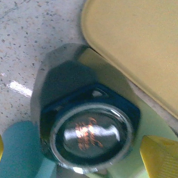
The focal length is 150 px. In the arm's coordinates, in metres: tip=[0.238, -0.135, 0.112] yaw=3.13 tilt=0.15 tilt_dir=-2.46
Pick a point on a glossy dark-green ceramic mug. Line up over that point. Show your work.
Glossy dark-green ceramic mug: at (88, 130)
Going straight down, the gripper lands at: (70, 142)
Gap right in the image ≈ 0.008 m
Gap up in the image ≈ 0.015 m
Image right, in the arm's axes = (cos(yaw), sin(yaw)) = (cos(3.13), sin(3.13)) = (-1.000, 0.012)
Image up, in the arm's axes = (-sin(yaw), cos(yaw)) = (-0.012, -1.000)
Move = gap right × image right + gap up × image up = 0.008 × (-1.000, 0.012) + 0.015 × (-0.012, -1.000) = (-0.008, -0.015) m
Goal = tip + move = (0.238, -0.135) + (-0.008, -0.015) = (0.230, -0.150) m
Distance to move = √((-0.008)² + (-0.015)²) = 0.017 m
Lined up to begin with (within 0.02 m)? 0.017 < 0.02, so yes
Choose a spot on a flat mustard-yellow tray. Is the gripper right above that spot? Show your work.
Flat mustard-yellow tray: at (144, 46)
Going straight down, the gripper lands at: (70, 142)
Gap right in the image ≈ 0.099 m
Gap up in the image ≈ 0.047 m
Image right, in the arm's axes = (cos(yaw), sin(yaw)) = (cos(3.13), sin(3.13)) = (-1.000, 0.012)
Image up, in the arm's axes = (-sin(yaw), cos(yaw)) = (-0.012, -1.000)
Move = gap right × image right + gap up × image up = 0.099 × (-1.000, 0.012) + 0.047 × (-0.012, -1.000) = (-0.100, -0.046) m
Goal = tip + move = (0.238, -0.135) + (-0.100, -0.046) = (0.138, -0.181) m
Distance to move = √((-0.100)² + (-0.046)²) = 0.110 m
Lined up (within 0.02 m)? 0.110 ≥ 0.02, so no
